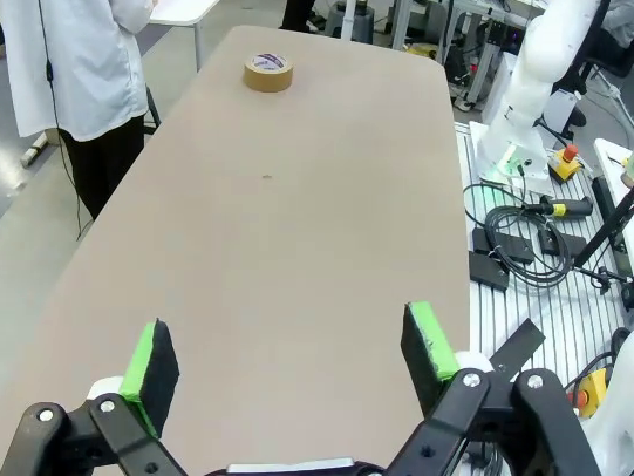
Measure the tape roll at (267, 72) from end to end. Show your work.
Real size ~ 10.5 cm
Edge pixels: (244, 72), (292, 72)
Size in the image = 292 - 244 = 48 px
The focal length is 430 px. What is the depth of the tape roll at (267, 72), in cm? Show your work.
Distance = focal length * real size / size in the image = 430 * 10.5 / 48 = 94.1 cm
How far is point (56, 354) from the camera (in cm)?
49.8
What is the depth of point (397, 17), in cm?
225.8
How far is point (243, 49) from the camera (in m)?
1.045
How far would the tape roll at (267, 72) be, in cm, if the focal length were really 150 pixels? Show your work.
Distance = focal length * real size / size in the image = 150 * 10.5 / 48 = 32.8 cm
